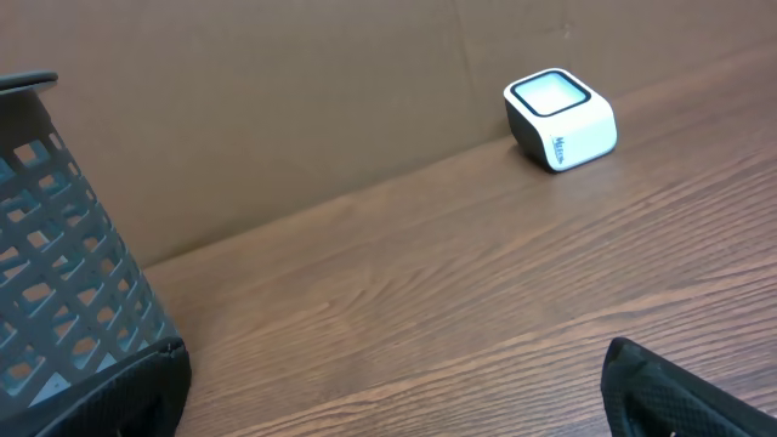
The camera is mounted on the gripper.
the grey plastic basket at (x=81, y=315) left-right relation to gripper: Left.
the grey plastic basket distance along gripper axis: 13.4 centimetres.
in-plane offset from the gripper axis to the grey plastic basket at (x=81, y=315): Left 20.5 centimetres, then down 9.9 centimetres.
